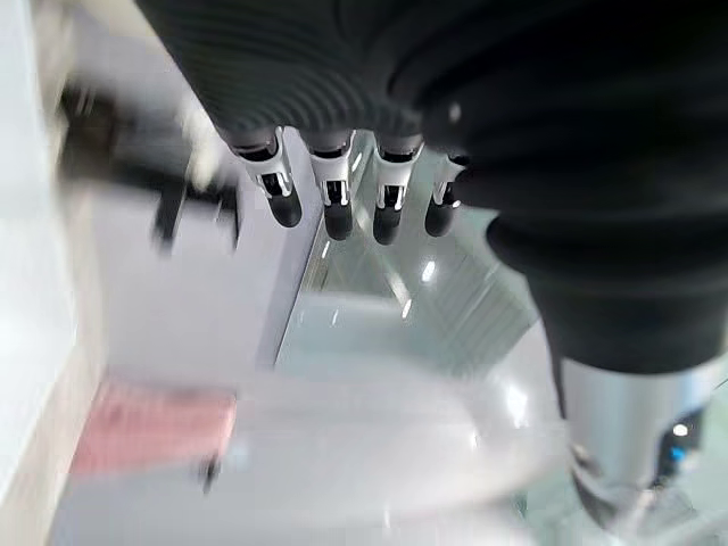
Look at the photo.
the point at (476, 173)-to-point at (623, 468) depth gap: 5 centimeters
greater camera distance (the point at (634, 361), the point at (662, 443)): the point at (662, 443)
depth reading for the point at (655, 468): 11 centimeters
d(the point at (264, 127), the point at (589, 437)): 13 centimeters
the point at (634, 361) to the point at (662, 443) dist: 4 centimeters
measured depth of the point at (264, 127): 10 centimeters
